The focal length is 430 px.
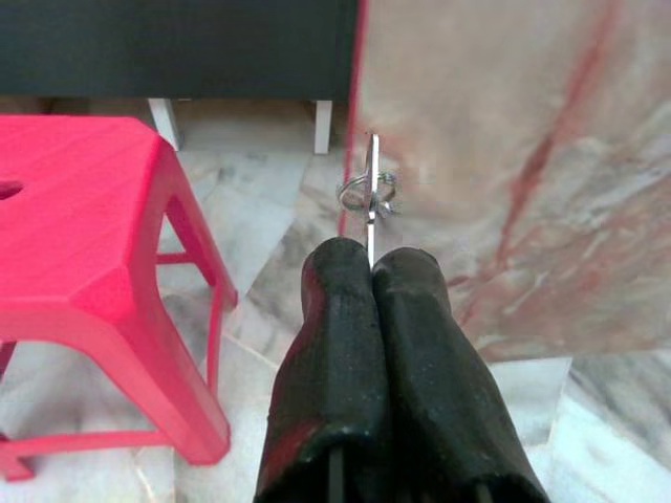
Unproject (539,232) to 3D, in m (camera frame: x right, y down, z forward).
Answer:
(0.178, -0.014, 0.373)

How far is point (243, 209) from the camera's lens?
1.062m

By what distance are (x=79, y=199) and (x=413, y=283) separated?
0.424 meters

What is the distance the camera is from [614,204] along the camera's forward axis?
1.148 ft

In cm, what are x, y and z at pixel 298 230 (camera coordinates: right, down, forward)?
(-9.7, -4.4, 104.0)

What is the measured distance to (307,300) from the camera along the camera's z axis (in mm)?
83

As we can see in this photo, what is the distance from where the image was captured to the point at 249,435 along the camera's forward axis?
70.4 centimetres

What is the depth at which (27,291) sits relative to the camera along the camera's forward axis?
33.5cm

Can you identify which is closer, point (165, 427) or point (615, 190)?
point (615, 190)

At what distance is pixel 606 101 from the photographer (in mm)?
273

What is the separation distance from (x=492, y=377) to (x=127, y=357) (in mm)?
400

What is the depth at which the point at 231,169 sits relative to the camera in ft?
3.804

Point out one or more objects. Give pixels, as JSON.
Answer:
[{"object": "small silver key", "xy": [371, 188]}]

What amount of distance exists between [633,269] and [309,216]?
756 mm

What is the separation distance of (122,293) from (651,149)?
1.389 ft

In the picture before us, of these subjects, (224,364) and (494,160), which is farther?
(224,364)

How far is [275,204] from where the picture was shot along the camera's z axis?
1.087m
